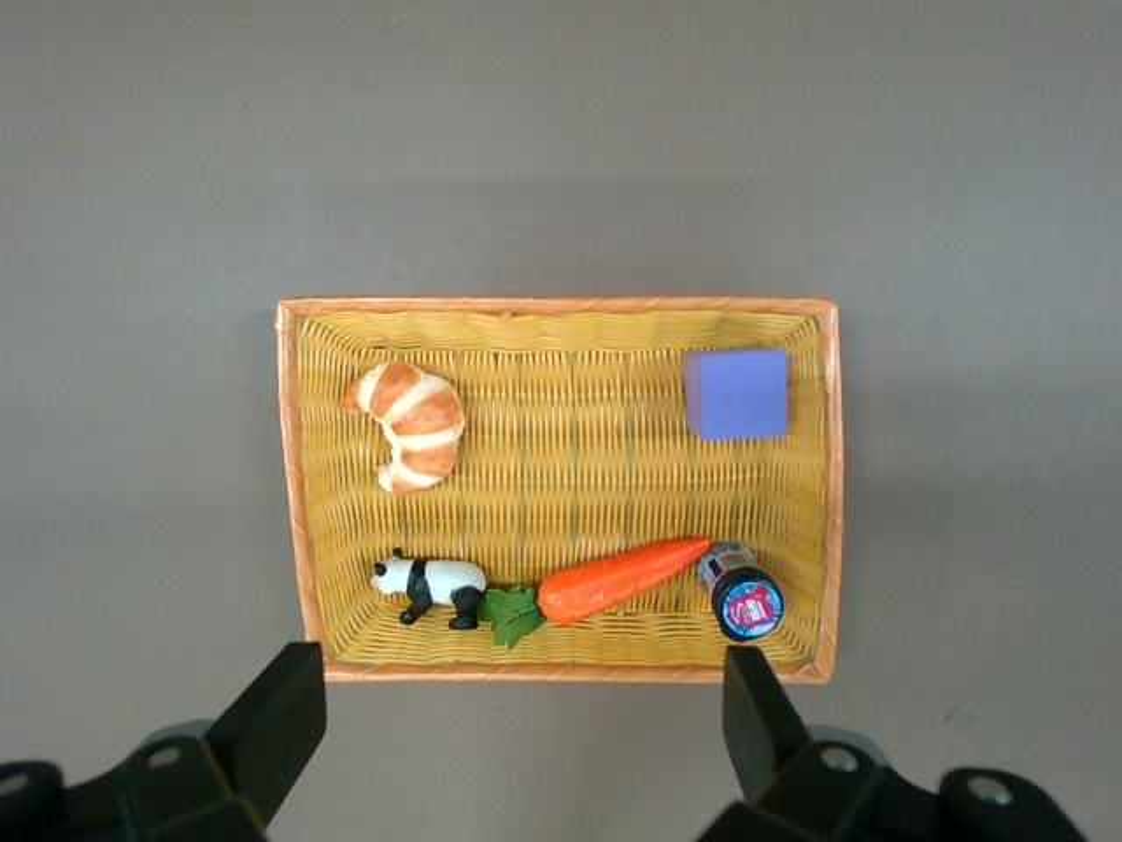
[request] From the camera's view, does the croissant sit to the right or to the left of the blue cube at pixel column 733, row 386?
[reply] Left
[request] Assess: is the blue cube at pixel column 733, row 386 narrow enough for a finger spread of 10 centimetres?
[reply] Yes
